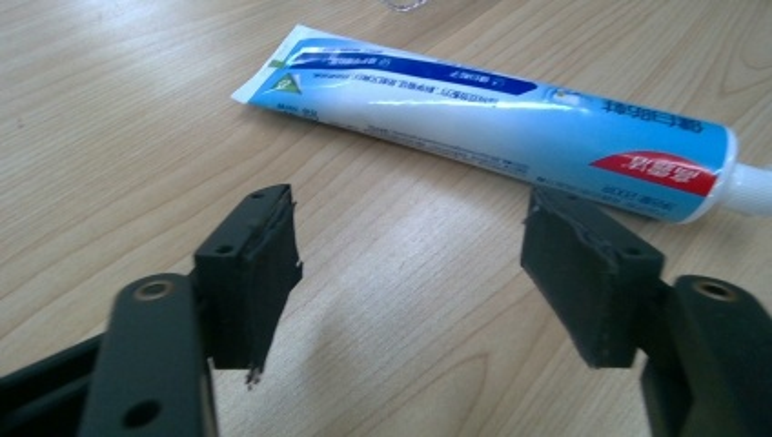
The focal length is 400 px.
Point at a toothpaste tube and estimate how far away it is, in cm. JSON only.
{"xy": [641, 159], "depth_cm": 13.3}
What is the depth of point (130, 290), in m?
0.07
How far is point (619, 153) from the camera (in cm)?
13.5
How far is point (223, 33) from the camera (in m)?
0.21
